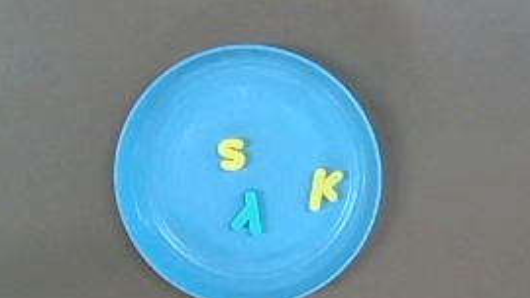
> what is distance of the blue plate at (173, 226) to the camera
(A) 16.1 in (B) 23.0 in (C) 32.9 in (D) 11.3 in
B
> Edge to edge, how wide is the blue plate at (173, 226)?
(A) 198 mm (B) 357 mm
A
